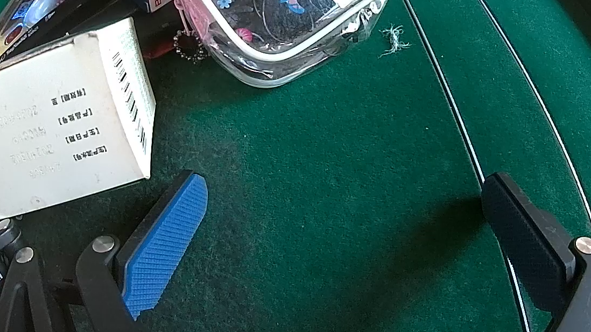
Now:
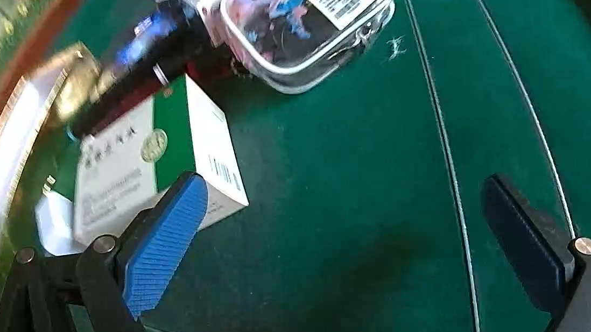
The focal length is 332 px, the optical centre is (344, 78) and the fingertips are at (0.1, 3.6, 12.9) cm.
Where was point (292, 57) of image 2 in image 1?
[276, 37]
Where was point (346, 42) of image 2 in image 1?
[347, 26]
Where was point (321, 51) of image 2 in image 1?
[317, 34]
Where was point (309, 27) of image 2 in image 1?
out of view
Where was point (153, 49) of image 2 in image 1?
[56, 10]
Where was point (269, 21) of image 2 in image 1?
out of view
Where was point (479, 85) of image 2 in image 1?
[496, 90]
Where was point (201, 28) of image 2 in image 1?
out of view
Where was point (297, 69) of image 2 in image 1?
[283, 55]
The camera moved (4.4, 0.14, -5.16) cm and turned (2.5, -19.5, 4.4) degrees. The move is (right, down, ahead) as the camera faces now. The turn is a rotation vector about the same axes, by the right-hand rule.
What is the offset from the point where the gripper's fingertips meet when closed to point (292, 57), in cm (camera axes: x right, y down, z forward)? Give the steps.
In image 1: (276, 37)
Lens distortion: small
Without the rotation = (276, 37) rotated by (-2.5, 19.5, -4.4) degrees = (388, 53)
Parallax in x = 388 - 292 = 96 px
Pixels from centre = 388 - 344 = 44 px
Depth = (focal length · move right - pixels from centre · move ahead) / parallax = (332 · 4.4 - 44 · (-5.16)) / 96 = (1460.8 - (-227.04)) / 96 = 1687.84 / 96 = 17.6 cm
Right of the camera = (x - centre x) · depth / focal length = (292 - 344) · 17.6 / 332 = -2.8 cm
Down from the camera = (y - centre y) · depth / focal length = (57 - 78) · 17.6 / 332 = -1.1 cm
From the fingertips = (right, down, depth) - fingertips = (-2.8, -1.1, 17.6) - (0.1, 3.6, 12.9) = (-2.9, -4.7, 4.7) cm
If I closed now, would that point be between the fingertips? no
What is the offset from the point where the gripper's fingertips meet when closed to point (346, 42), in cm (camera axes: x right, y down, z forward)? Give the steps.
In image 1: (347, 26)
Lens distortion: small
Without the rotation = (347, 26) rotated by (-2.5, 19.5, -4.4) degrees = (461, 34)
Parallax in x = 461 - 346 = 115 px
Pixels from centre = 461 - 344 = 117 px
Depth = (focal length · move right - pixels from centre · move ahead) / parallax = (332 · 4.4 - 117 · (-5.16)) / 115 = (1460.8 - (-603.72)) / 115 = 2064.52 / 115 = 18.0 cm
Right of the camera = (x - centre x) · depth / focal length = (346 - 344) · 18.0 / 332 = 0.1 cm
Down from the camera = (y - centre y) · depth / focal length = (42 - 78) · 18.0 / 332 = -2.0 cm
From the fingertips = (right, down, depth) - fingertips = (0.1, -2.0, 18.0) - (0.1, 3.6, 12.9) = (0.0, -5.6, 5.1) cm
If I closed now, would that point be between the fingertips? no
